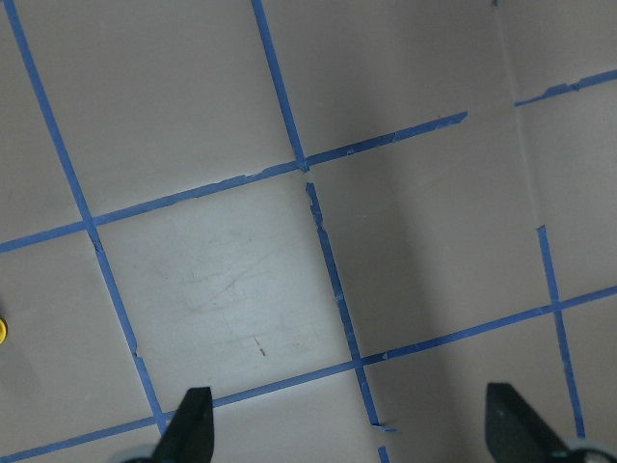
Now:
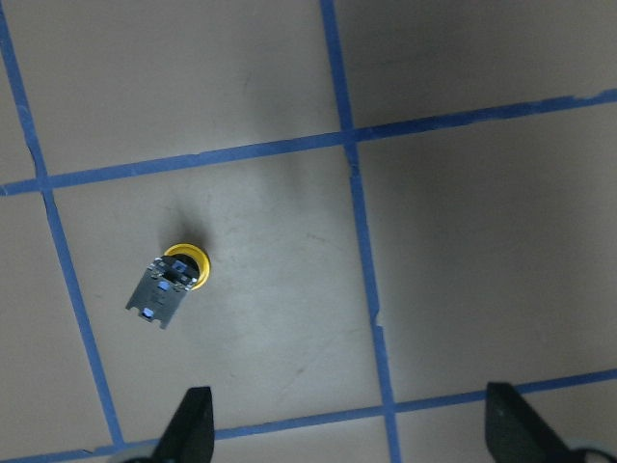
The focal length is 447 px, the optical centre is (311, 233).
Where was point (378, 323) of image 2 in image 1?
[142, 354]
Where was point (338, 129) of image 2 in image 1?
[83, 219]
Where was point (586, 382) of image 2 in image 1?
[311, 381]
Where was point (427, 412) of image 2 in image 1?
hidden
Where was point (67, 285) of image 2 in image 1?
out of view
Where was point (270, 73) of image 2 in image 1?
[27, 187]
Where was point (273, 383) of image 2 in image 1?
[73, 408]
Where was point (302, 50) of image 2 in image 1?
[46, 169]
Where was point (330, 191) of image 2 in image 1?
[86, 263]
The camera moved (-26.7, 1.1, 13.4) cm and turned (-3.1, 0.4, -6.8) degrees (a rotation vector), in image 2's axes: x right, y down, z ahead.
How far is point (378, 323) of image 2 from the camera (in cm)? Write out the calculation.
In image 1: (142, 354)
Lens distortion: small
Corrected for the turn = (142, 354) rotated by (3.1, -0.4, 6.8) degrees = (129, 308)
Shift in x = 129 - 378 = -249 px
Pixels from centre = 129 - 311 = -182 px
Depth = (focal length × move right - pixels from centre × move ahead) / shift = (447 × (-26.7) - (-182) × 13.4) / (-249) = (-11934.9 - (-2438.8)) / (-249) = -9496.1 / (-249) = 38.1 cm
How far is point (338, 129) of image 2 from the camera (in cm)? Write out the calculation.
In image 1: (83, 219)
Lens distortion: small
Corrected for the turn = (83, 219) rotated by (3.1, -0.4, 6.8) degrees = (83, 167)
Shift in x = 83 - 338 = -255 px
Pixels from centre = 83 - 311 = -228 px
Depth = (focal length × move right - pixels from centre × move ahead) / shift = (447 × (-26.7) - (-228) × 13.4) / (-255) = (-11934.9 - (-3055.2)) / (-255) = -8879.7 / (-255) = 34.8 cm
